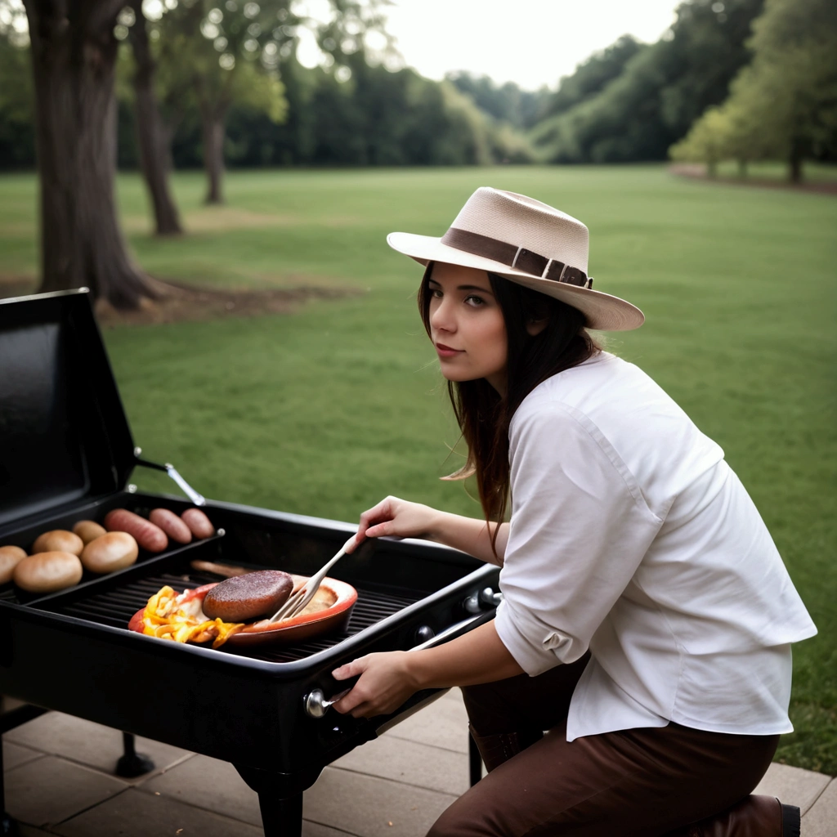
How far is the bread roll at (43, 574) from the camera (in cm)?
236.3
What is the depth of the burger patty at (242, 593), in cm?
212.9
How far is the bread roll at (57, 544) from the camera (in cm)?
254.5
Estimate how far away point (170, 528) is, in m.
2.65
